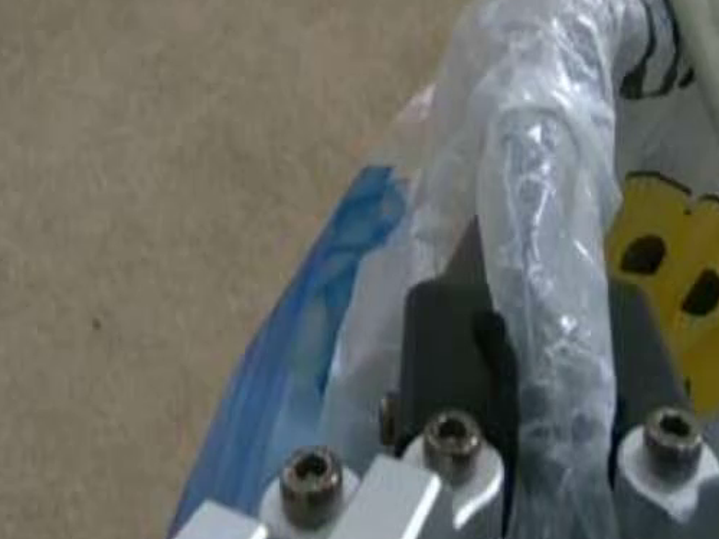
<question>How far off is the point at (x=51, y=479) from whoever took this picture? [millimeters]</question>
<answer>It's 464 millimeters away.</answer>
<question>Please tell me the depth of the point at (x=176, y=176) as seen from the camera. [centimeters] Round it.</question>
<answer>62 centimeters from the camera.</answer>
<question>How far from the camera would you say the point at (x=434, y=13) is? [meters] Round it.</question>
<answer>Roughly 0.88 meters.</answer>
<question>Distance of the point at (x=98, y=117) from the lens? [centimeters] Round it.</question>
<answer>The depth is 62 centimeters.</answer>
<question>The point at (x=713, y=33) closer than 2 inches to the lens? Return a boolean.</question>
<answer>false</answer>
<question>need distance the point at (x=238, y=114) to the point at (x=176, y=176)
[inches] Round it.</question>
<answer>The distance is about 4 inches.</answer>
